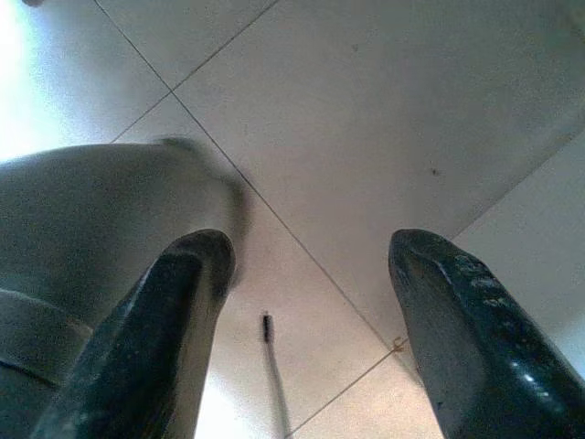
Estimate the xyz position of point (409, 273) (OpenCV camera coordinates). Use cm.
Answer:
(2.7, 1.4, 8.6)

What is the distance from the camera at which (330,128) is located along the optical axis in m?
0.602

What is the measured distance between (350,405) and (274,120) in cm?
51.3

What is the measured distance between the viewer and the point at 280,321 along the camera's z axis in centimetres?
63.2

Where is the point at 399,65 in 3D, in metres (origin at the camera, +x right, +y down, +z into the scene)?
(0.173, -0.241, 0.595)

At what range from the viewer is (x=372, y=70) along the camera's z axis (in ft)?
1.949

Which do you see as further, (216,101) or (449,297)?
(216,101)

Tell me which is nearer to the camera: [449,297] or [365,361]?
[449,297]

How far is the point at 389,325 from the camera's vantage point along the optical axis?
64.3cm

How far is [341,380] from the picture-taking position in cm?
64.9

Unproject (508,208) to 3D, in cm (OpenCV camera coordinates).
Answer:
(33.1, -1.1, 56.4)

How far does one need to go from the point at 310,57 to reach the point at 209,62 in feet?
0.524

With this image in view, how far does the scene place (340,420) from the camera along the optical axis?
25.96 inches

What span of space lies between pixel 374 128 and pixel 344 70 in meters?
0.104

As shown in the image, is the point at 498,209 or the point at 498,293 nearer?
the point at 498,293

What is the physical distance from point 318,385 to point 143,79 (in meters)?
0.588

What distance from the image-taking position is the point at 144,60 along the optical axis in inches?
22.76

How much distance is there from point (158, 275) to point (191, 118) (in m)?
0.565

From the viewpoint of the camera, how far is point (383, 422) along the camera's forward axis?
664 millimetres

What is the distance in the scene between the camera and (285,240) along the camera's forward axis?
0.619 m

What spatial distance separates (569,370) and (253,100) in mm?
586
